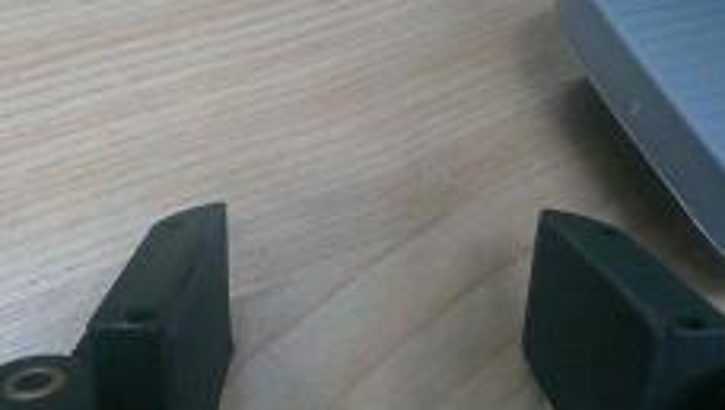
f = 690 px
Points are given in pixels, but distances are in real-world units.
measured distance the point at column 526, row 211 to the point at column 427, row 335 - 3.2 cm
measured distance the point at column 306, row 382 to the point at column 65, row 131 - 6.6 cm
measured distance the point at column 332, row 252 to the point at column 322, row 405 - 2.7 cm
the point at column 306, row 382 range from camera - 10.7 cm
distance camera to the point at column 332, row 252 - 12.0 cm
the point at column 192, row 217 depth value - 8.9 cm
